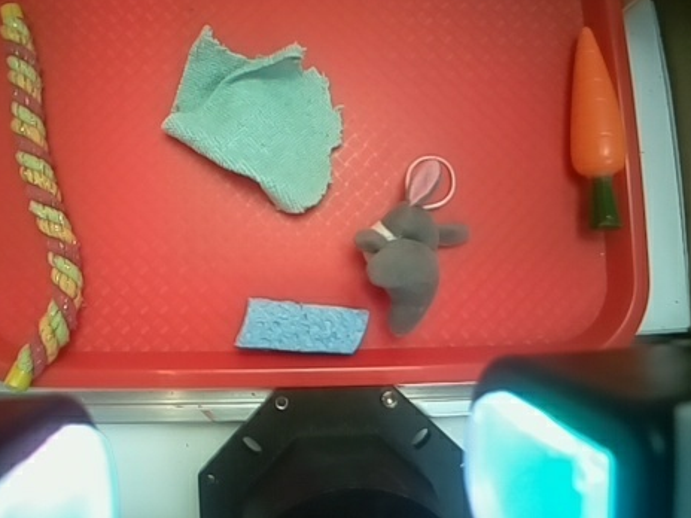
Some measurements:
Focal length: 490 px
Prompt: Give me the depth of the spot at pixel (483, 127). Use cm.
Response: 30.8 cm

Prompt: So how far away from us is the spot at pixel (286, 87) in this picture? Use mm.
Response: 283 mm

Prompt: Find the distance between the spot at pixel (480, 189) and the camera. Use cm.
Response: 30.6 cm

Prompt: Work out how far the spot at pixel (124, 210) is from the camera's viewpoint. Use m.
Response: 0.279 m

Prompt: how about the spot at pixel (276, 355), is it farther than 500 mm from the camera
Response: no

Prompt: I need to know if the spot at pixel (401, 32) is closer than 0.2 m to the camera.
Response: no

